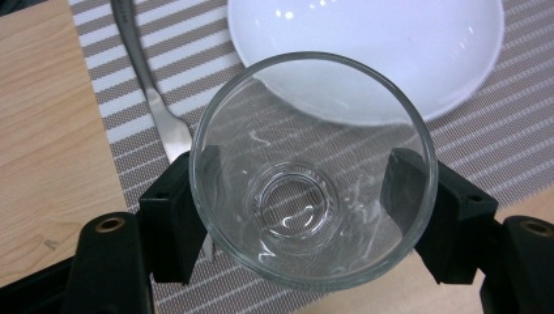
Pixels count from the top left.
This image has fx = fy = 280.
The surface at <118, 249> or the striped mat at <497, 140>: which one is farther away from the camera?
the striped mat at <497, 140>
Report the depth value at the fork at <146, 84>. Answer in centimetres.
about 21.3 centimetres
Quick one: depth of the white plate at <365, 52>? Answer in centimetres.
about 21.0 centimetres
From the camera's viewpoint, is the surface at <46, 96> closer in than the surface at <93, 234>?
no
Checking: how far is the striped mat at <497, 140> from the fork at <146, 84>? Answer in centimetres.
about 25.7 centimetres
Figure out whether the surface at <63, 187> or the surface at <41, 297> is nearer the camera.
the surface at <41, 297>
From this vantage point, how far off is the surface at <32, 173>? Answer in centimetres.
about 20.2 centimetres
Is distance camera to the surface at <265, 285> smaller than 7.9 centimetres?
no
